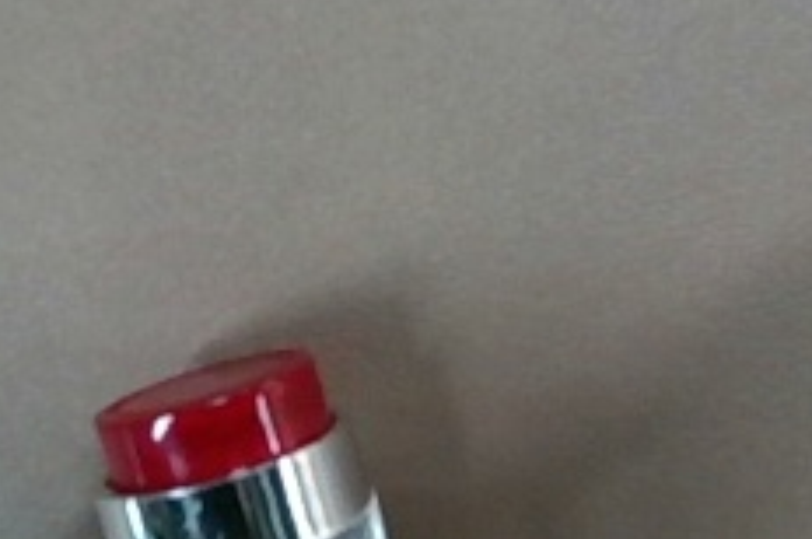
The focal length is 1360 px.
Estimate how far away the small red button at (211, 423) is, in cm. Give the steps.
Real size: about 2.2 cm
Edges: (105, 459), (321, 387)
Apparent size = sqrt((321 - 105)^2 + (459 - 387)^2) = 228 px
Distance from the camera = focal length * real size / apparent size = 1360 * 2.2 / 228 = 13.1 cm
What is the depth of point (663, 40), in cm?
14.3
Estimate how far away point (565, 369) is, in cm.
14.7
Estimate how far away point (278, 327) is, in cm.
14.8
